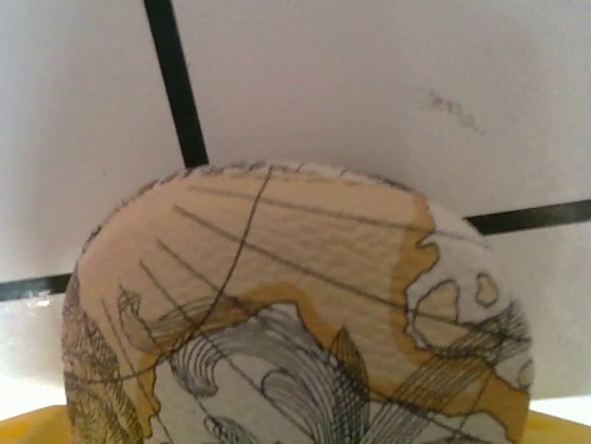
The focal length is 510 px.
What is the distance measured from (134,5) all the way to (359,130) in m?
0.04

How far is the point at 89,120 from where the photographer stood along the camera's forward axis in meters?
0.08

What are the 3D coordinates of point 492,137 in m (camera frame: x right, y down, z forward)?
(0.029, -0.013, 0.079)

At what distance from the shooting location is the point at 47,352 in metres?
0.09

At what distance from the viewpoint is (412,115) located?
0.08 meters

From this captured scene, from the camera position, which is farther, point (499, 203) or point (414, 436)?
point (499, 203)

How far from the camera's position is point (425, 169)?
81mm

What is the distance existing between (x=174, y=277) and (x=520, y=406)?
0.148 feet

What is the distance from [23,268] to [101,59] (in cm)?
4.1

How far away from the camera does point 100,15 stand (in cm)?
7.0

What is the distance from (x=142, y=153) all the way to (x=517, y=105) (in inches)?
2.24

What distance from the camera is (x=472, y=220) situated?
85 mm

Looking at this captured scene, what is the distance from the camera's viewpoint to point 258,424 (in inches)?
2.34

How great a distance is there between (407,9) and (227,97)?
0.03 meters

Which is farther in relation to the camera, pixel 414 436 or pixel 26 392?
pixel 26 392

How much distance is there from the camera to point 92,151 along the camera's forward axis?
7.8cm

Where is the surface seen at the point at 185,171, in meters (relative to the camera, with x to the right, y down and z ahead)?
(-0.018, -0.008, 0.080)

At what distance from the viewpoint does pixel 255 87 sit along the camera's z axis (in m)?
0.07

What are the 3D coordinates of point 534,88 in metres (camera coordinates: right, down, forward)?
(0.034, -0.019, 0.076)

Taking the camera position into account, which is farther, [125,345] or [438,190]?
[438,190]

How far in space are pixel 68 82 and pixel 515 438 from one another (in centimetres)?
7.8
